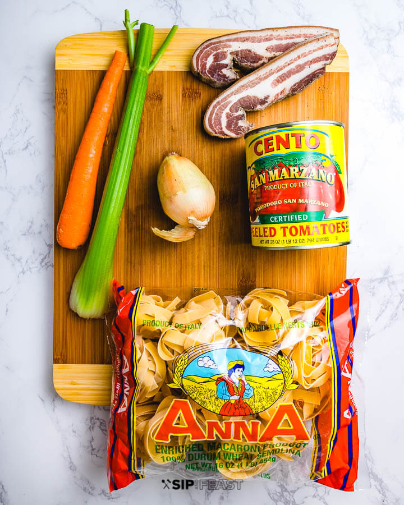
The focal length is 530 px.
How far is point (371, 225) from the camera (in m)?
0.62
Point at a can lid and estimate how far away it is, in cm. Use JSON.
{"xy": [292, 124], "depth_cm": 52.2}
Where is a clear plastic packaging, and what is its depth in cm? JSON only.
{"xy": [233, 385], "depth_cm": 51.8}
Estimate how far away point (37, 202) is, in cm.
61.4
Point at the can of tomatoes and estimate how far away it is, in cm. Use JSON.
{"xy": [297, 186], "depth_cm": 52.6}
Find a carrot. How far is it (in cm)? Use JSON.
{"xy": [88, 162], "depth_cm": 58.4}
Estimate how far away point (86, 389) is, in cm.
60.0
